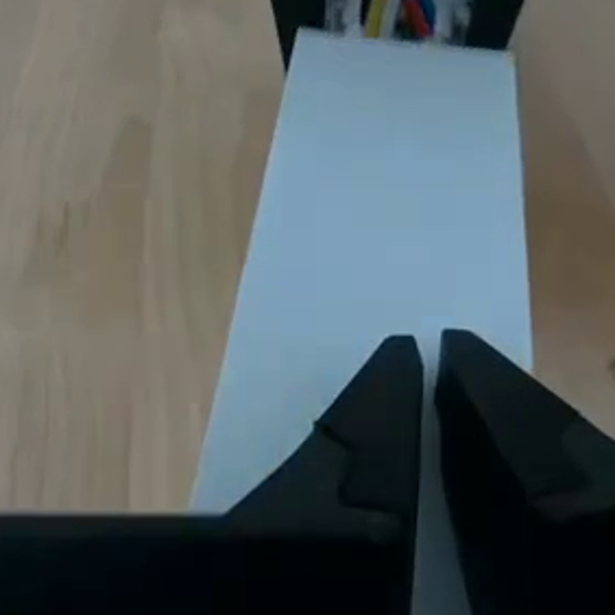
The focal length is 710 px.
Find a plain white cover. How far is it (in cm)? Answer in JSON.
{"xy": [387, 240], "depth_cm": 11.9}
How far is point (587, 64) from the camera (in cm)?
22.9
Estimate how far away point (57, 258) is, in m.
0.18
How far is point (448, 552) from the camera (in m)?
0.09
